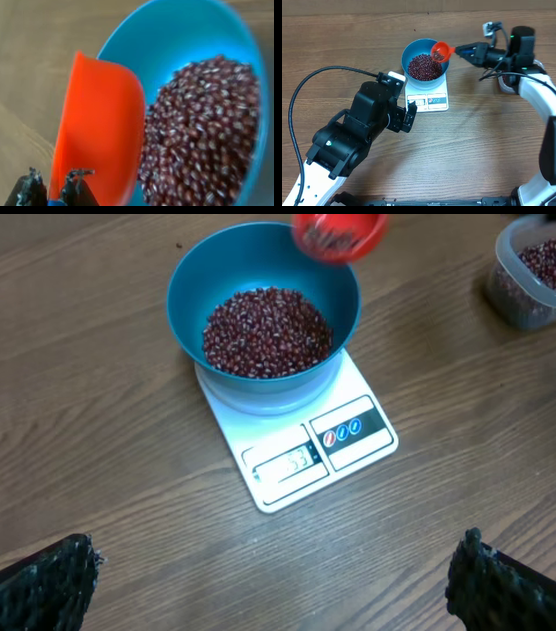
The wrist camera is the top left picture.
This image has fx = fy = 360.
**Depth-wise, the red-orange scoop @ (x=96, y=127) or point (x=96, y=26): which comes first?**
red-orange scoop @ (x=96, y=127)

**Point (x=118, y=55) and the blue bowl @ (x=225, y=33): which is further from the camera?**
point (x=118, y=55)

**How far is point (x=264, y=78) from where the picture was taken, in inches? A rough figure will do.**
7

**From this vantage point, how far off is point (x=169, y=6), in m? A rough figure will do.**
0.24

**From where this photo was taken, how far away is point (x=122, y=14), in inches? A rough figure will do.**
19

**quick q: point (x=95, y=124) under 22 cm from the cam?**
yes

